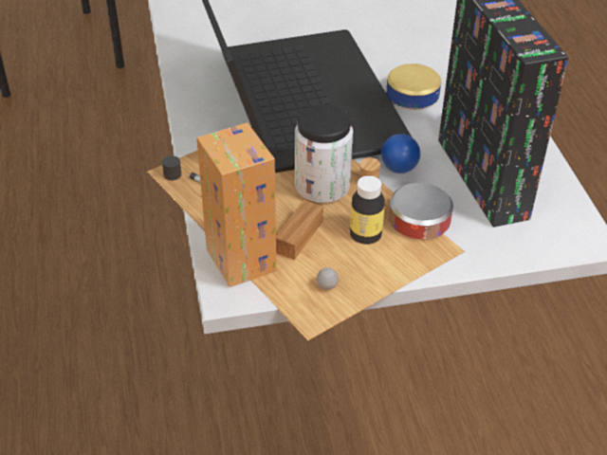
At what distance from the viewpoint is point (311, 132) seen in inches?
49.56

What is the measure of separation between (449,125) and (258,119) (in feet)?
0.945

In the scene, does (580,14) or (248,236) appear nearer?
(248,236)

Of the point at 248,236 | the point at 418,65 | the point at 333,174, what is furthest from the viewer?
the point at 418,65

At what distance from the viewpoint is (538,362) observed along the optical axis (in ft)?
7.529

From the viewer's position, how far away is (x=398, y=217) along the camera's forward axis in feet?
4.181

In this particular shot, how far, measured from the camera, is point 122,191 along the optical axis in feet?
8.974

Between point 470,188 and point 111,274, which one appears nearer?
point 470,188

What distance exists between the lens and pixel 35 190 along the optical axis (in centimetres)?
273.5

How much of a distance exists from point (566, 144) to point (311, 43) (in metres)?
1.512

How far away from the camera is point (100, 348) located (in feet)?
7.601

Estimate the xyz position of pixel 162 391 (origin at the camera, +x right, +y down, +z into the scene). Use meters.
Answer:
(-0.327, 0.382, 2.224)

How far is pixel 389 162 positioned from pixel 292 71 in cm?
28.7

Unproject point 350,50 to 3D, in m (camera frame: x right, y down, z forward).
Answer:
(0.078, -0.295, 1.597)

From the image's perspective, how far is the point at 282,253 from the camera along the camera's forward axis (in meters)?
1.259

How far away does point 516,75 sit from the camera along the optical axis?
1151mm

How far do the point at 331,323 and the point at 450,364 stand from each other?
46.19 inches

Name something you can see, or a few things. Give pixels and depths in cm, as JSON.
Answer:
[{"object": "block", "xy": [299, 229], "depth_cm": 125.6}, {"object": "ball", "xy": [327, 279], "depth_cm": 119.9}]
